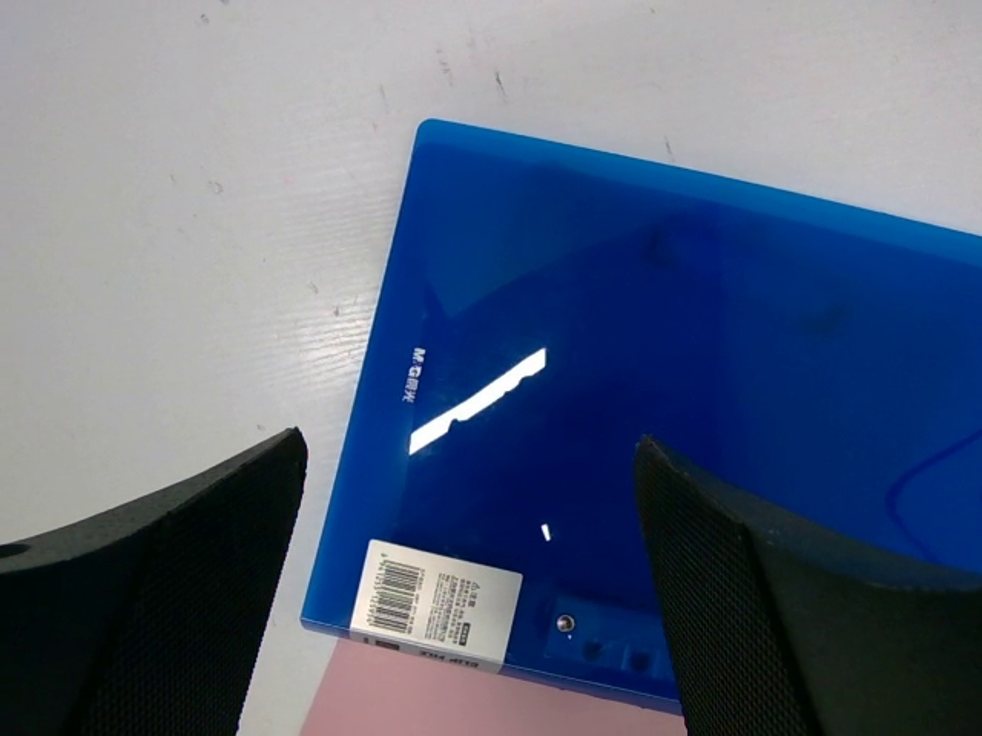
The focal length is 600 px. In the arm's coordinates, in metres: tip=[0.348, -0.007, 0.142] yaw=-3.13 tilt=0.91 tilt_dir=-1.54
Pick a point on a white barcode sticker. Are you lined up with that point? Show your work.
White barcode sticker: at (424, 604)
Where the gripper would land, going straight down: (482, 419)
Gap right in the image ≈ -0.025 m
Gap up in the image ≈ -0.083 m
Image right, in the arm's axes = (cos(yaw), sin(yaw)) = (cos(-3.13), sin(-3.13)) = (-1.000, -0.012)
Image up, in the arm's axes = (-sin(yaw), cos(yaw)) = (0.012, -1.000)
Move = gap right × image right + gap up × image up = -0.025 × (-1.000, -0.012) + (-0.083) × (0.012, -1.000) = (0.024, 0.083) m
New position = tip + move = (0.348, -0.007) + (0.024, 0.083) = (0.372, 0.076) m
Length of the move = √(0.024² + 0.083²) = 0.086 m
Lined up (within 0.02 m)? 0.086 ≥ 0.02, so no
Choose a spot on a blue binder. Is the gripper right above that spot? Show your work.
Blue binder: at (580, 302)
Where the gripper would land, going straight down: (482, 419)
Gap right in the image ≈ 0.044 m
Gap up in the image ≈ 0.053 m
Image right, in the arm's axes = (cos(yaw), sin(yaw)) = (cos(-3.13), sin(-3.13)) = (-1.000, -0.012)
Image up, in the arm's axes = (-sin(yaw), cos(yaw)) = (0.012, -1.000)
Move = gap right × image right + gap up × image up = 0.044 × (-1.000, -0.012) + 0.053 × (0.012, -1.000) = (-0.043, -0.054) m
New position = tip + move = (0.348, -0.007) + (-0.043, -0.054) = (0.305, -0.061) m
Length of the move = √((-0.043)² + (-0.054)²) = 0.069 m
Lined up (within 0.02 m)? 0.069 ≥ 0.02, so no
